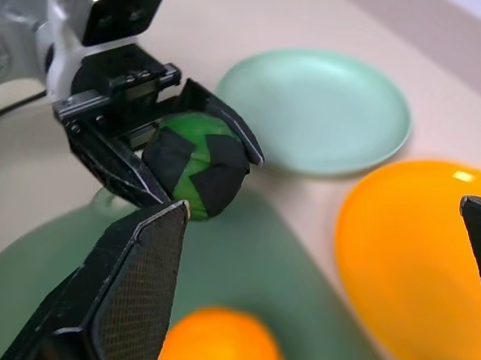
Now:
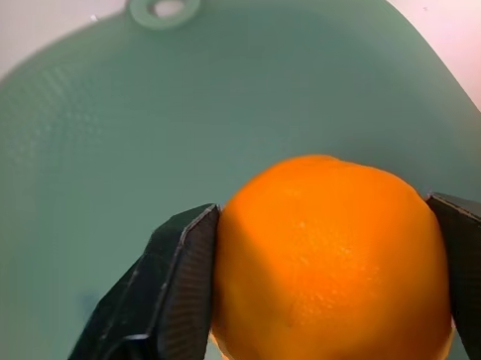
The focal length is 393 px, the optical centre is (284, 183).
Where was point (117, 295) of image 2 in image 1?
on the gripper
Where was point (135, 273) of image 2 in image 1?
on the gripper
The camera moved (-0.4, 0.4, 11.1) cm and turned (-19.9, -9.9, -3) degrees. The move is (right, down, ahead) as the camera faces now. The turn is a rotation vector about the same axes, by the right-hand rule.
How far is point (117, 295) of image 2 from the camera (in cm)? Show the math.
Match in image 1: it moves with the camera, so can't triangulate
Estimated depth ≈ 6.3 cm
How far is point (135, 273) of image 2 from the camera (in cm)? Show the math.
Match in image 1: it moves with the camera, so can't triangulate
Estimated depth ≈ 6.6 cm
